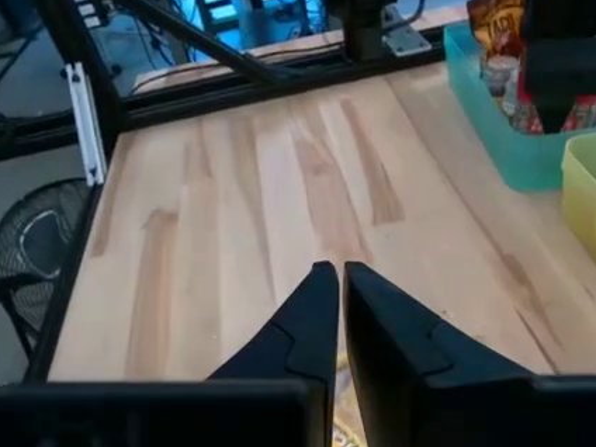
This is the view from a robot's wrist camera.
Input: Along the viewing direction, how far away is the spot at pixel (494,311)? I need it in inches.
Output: About 13.3 inches from the camera.
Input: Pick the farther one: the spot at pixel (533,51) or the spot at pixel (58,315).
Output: The spot at pixel (58,315) is further.
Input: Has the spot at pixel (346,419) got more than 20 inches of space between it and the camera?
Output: no
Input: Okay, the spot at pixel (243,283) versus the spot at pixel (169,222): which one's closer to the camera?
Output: That's the spot at pixel (243,283).
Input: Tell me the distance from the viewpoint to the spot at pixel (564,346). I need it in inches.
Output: The spot at pixel (564,346) sits about 12.2 inches away.
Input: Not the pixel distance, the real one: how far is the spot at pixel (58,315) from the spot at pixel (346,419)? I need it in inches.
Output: It comes to 10.9 inches.
